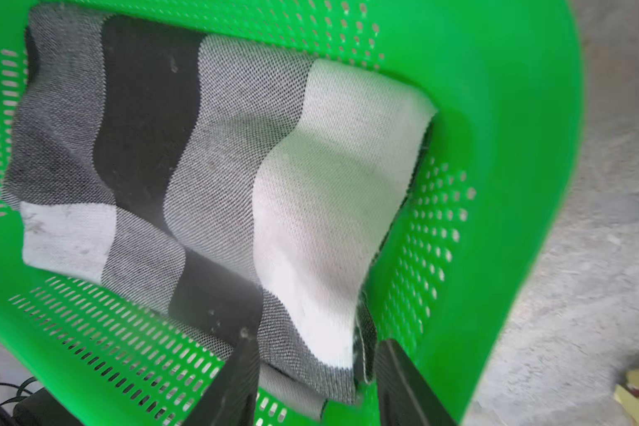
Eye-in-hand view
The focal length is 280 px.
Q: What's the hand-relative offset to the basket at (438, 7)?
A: Right: 37 millimeters, then up: 95 millimeters, then forward: 43 millimeters
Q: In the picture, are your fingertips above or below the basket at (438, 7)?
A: Below
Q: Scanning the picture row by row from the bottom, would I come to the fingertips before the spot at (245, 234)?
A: Yes
